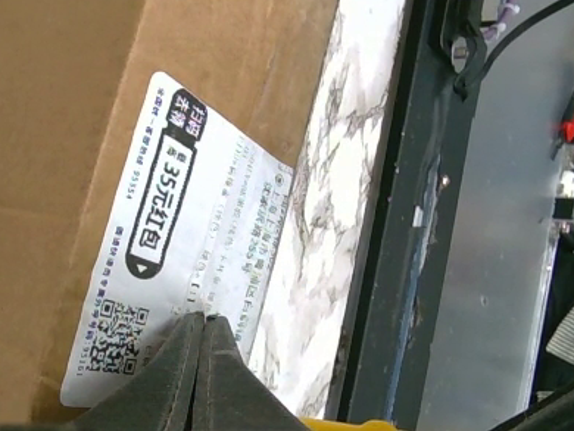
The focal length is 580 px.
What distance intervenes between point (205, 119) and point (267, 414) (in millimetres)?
88

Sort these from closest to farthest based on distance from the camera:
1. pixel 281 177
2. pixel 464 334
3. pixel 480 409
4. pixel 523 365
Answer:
pixel 281 177
pixel 464 334
pixel 480 409
pixel 523 365

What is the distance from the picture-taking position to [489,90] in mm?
557

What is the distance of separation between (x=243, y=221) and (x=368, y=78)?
0.732 ft

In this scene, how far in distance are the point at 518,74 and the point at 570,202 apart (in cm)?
29.2

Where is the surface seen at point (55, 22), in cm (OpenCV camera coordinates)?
(-5.8, -4.8, 14.2)

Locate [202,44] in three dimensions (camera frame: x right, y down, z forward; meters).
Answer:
(-0.022, -0.043, 0.147)

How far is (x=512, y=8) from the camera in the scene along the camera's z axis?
1.845 ft

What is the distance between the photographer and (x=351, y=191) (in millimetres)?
360

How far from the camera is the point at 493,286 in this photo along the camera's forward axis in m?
0.64

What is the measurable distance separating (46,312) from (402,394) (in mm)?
390

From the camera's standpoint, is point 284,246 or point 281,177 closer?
point 281,177

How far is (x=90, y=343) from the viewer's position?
0.12 m

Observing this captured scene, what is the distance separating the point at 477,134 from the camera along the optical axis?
0.54 meters

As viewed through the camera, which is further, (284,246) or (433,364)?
(433,364)

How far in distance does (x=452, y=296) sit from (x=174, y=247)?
1.413ft

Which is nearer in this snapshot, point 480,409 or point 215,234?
point 215,234

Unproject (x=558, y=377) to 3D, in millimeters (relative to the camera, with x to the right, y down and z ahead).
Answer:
(455, 274, 999)

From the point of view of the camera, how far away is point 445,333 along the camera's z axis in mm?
526

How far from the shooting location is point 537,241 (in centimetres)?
79.1

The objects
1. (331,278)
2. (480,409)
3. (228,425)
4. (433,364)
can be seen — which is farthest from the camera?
(480,409)

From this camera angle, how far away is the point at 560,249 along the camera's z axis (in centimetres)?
104.0

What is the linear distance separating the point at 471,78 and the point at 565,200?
0.44 meters
